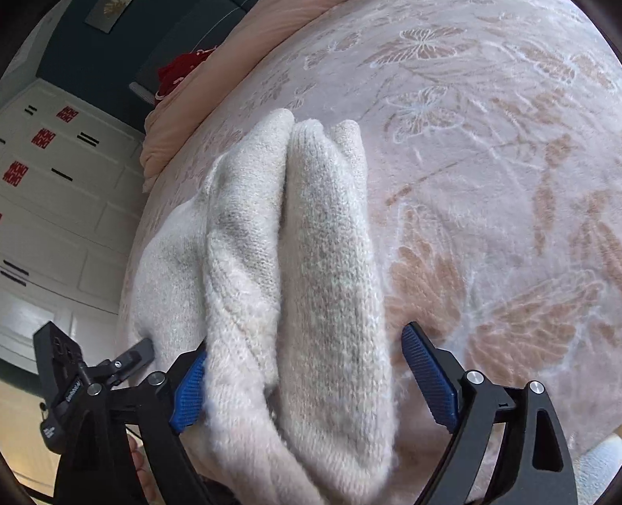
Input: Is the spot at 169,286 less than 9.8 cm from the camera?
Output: No.
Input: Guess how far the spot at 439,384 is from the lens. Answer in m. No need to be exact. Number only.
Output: 0.07
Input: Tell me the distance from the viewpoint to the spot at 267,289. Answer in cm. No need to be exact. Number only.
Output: 11
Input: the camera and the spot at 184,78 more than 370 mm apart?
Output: Yes.
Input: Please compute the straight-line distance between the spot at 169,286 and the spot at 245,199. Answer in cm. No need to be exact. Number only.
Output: 10
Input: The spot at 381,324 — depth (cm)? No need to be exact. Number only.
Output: 8
